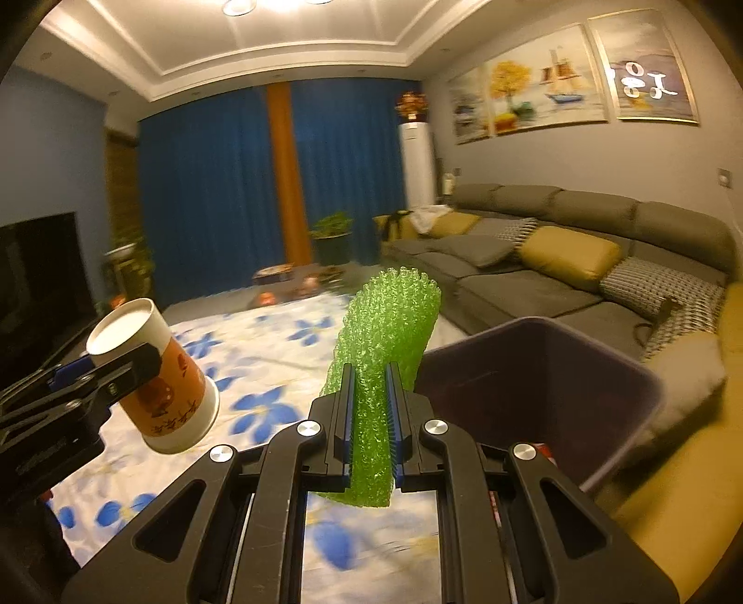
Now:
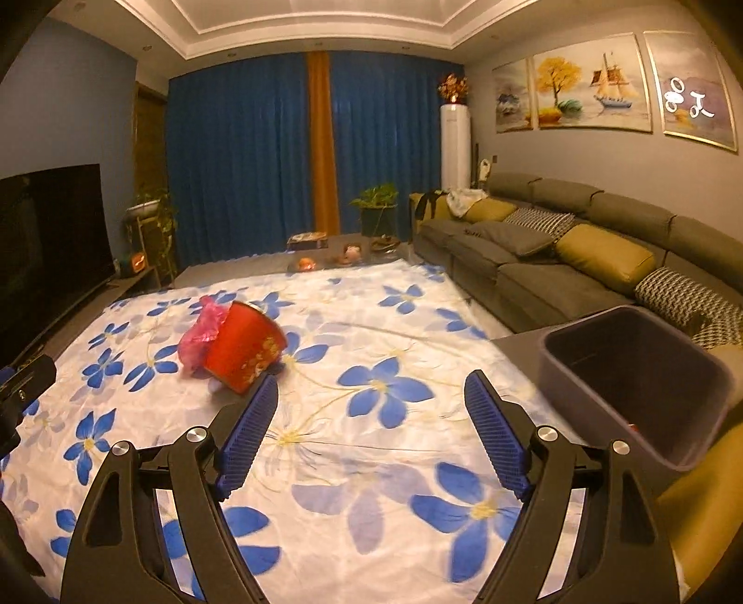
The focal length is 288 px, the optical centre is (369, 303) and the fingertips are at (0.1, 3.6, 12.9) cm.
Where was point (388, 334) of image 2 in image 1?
[285, 366]
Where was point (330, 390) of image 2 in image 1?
[224, 414]
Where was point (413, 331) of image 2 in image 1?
[306, 362]
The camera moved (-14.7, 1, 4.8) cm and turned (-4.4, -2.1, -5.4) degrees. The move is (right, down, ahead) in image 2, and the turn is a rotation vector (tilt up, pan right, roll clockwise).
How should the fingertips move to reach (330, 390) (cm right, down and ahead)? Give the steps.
Same point in image 1: (224, 414)
Lens distortion: too large to triangulate
Depth ≈ 28.8 cm
Right of the camera ≈ -4.0 cm
Down from the camera ≈ 9.0 cm
Offset = (right, down, depth) - fingertips = (-4.0, 9.0, 28.8) - (0.1, 3.6, 12.9) = (-4.1, 5.4, 15.9) cm
Would closing now pinch that exact spot? no
